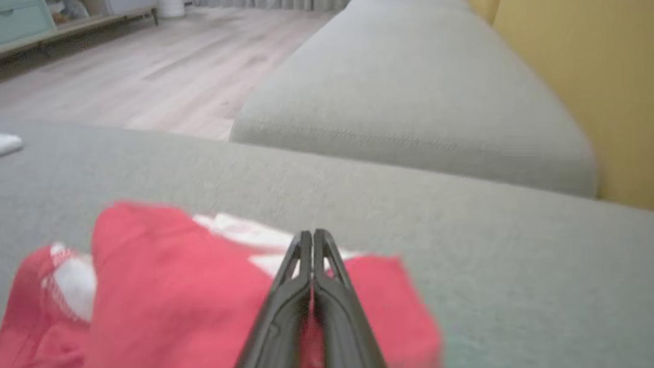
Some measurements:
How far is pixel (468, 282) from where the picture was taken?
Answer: About 0.178 metres.
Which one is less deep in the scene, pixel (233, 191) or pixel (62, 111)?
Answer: Pixel (233, 191).
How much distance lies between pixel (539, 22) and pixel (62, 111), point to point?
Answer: About 1.758 metres.
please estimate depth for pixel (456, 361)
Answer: About 0.139 metres.
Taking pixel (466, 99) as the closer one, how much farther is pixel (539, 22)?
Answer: About 0.305 metres.
